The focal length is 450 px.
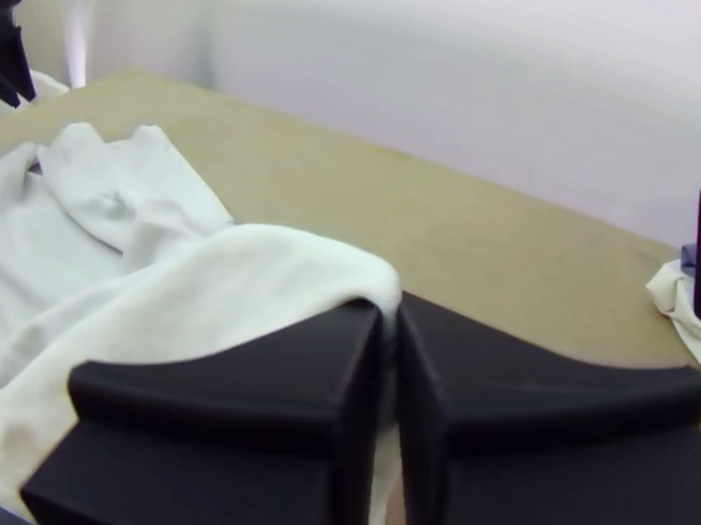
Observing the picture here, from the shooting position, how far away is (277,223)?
15.75 inches

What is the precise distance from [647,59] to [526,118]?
171 millimetres

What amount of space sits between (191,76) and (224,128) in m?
0.339

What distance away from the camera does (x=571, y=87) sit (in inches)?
17.62

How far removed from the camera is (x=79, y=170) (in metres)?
0.414

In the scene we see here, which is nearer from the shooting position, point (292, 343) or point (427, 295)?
point (292, 343)

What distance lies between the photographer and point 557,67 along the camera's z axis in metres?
0.444

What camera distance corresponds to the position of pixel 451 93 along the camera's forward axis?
0.536m

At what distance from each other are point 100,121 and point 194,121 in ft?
0.504

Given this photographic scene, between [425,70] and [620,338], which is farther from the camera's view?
[425,70]

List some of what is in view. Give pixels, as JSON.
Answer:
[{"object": "white cloth", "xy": [195, 293]}]

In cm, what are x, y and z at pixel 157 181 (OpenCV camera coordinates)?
(-19.8, -7.6, 42.6)

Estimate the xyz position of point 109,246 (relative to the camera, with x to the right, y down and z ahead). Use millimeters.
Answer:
(-202, -6, 339)

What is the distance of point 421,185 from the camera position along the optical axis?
46.3 cm

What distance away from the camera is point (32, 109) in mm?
594

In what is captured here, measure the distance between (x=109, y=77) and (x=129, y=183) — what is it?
0.467 meters

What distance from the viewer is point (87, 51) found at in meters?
0.930
